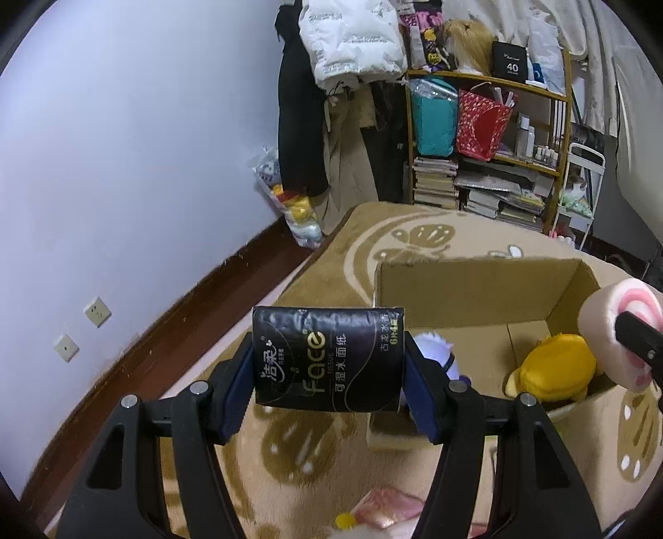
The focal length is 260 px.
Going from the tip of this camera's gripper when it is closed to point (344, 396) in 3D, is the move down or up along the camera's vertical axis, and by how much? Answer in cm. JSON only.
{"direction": "down", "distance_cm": 1.8}

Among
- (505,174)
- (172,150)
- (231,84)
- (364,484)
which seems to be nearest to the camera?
(364,484)

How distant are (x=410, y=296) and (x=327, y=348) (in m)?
0.163

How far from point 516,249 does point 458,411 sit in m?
0.441

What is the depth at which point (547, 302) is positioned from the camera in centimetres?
22.3

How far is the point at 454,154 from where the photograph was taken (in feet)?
2.918

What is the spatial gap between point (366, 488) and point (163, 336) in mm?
1013

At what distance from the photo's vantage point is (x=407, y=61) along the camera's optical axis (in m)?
0.717

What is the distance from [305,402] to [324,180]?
39.86 inches

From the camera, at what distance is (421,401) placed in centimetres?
7.6

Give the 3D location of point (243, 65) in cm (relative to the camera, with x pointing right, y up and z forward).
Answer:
(-36.0, 86.7, 77.6)

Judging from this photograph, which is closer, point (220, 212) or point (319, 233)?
point (220, 212)

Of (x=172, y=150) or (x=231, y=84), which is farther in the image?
(x=231, y=84)

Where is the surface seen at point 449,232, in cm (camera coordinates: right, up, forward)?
(22.7, 7.2, 43.9)

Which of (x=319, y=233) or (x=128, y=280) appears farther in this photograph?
(x=319, y=233)

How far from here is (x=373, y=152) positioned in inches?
39.28

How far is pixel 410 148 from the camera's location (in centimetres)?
95.5

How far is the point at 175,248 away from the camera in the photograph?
0.864 metres

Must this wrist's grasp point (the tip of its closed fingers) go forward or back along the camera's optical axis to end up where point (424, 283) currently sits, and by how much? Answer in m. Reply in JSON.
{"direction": "forward", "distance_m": 0.096}

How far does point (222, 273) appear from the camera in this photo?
1.074 m

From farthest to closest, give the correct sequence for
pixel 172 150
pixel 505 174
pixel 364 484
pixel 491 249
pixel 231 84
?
pixel 505 174
pixel 231 84
pixel 172 150
pixel 491 249
pixel 364 484

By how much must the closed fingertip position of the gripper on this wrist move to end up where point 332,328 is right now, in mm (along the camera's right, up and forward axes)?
(2, 12, -30)

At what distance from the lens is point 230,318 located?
0.995 meters

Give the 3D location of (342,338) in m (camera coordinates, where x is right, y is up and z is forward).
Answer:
(0.005, -0.027, 0.099)

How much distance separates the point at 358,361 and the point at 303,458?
18.3cm

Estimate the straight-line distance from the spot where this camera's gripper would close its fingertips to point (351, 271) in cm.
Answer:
28.1

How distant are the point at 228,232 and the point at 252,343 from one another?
3.470 feet
